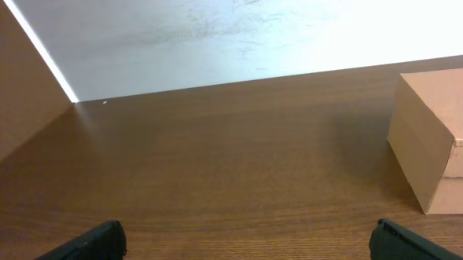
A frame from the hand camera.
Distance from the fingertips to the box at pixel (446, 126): 21.2 centimetres.
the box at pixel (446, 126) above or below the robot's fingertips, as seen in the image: Above.
